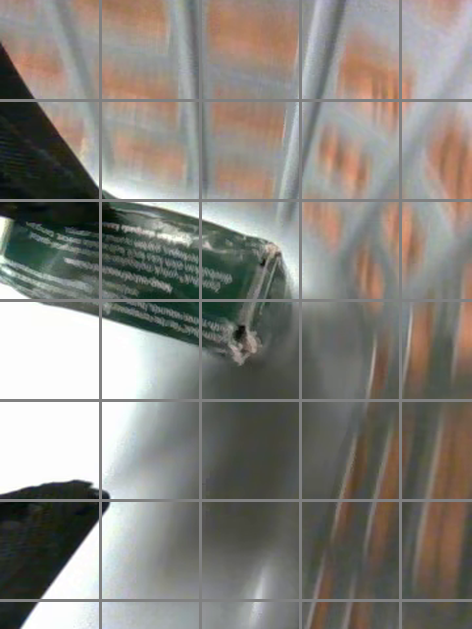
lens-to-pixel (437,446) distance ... 7.6 cm
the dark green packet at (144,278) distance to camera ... 8.7 cm
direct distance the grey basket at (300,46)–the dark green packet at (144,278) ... 6.3 cm
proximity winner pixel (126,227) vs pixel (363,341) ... Pixel (126,227)
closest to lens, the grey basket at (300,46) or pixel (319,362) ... The grey basket at (300,46)
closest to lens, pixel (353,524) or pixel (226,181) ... Pixel (353,524)
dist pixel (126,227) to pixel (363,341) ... 8.1 cm
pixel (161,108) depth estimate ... 12.9 cm
